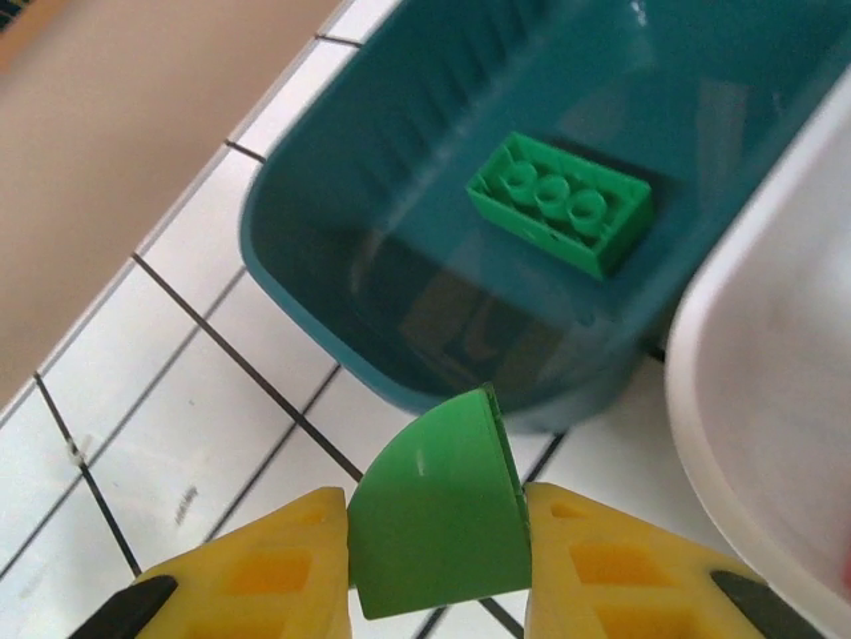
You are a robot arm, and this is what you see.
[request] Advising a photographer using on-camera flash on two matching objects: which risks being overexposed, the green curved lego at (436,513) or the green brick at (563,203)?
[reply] the green curved lego
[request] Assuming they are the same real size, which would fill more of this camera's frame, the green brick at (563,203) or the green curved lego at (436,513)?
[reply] the green curved lego
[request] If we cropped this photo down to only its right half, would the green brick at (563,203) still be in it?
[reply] yes
